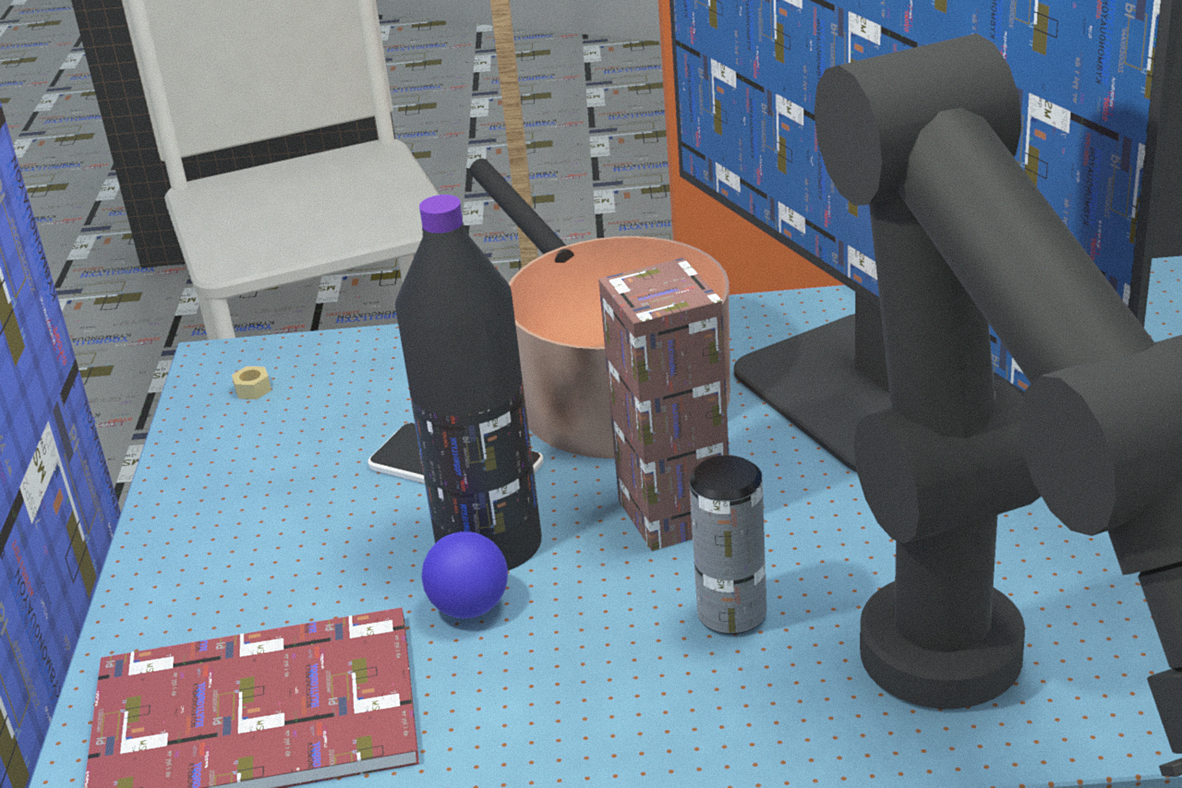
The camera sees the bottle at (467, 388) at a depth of 126 cm.
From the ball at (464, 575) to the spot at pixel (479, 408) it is 13 cm.
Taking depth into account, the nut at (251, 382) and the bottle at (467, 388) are 41 cm apart.
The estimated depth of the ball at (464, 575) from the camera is 127 cm.
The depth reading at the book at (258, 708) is 123 cm.
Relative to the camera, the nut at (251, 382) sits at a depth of 160 cm.
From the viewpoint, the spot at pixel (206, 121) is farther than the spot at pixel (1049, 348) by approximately 202 cm.
